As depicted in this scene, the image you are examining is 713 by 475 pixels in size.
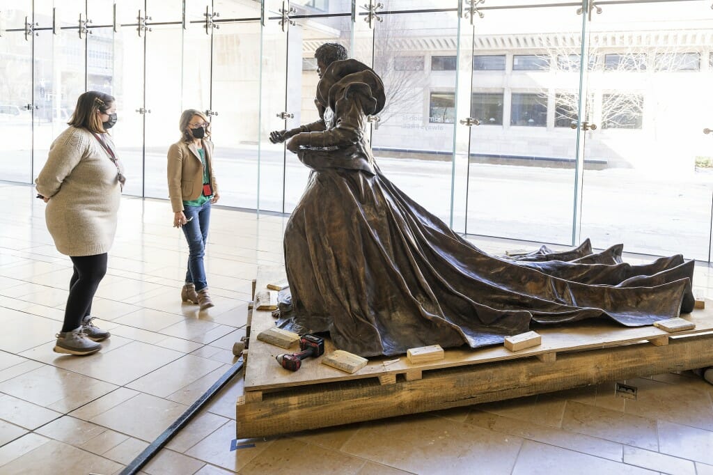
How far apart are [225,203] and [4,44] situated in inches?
256

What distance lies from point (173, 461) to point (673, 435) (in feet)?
7.53

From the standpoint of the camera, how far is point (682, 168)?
7871mm

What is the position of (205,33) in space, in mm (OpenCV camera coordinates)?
(-2612, -3512, 11398)

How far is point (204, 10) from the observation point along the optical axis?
1131cm

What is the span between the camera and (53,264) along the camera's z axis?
20.9 feet

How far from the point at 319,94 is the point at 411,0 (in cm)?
585

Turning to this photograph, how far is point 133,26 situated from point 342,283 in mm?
10358

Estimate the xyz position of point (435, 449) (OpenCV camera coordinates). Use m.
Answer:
(0.35, 0.95, 2.95)

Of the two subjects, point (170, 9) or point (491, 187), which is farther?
point (170, 9)

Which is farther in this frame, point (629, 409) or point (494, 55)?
point (494, 55)

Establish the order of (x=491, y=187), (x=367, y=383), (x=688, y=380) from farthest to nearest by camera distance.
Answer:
(x=491, y=187) → (x=688, y=380) → (x=367, y=383)

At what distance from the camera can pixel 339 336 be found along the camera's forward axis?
11.1ft

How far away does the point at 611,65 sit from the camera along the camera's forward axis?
8016mm

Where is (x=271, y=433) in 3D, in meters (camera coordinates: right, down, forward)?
(-0.38, 0.88, 2.97)

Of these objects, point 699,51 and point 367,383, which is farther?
point 699,51

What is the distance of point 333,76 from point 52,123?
458 inches

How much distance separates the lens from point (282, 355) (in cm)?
315

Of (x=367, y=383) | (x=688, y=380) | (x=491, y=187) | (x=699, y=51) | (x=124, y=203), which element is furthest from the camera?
(x=124, y=203)

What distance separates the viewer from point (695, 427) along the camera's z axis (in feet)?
10.5

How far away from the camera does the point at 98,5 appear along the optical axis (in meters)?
12.5

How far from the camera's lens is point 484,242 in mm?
7715

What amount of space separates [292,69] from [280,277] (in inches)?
254
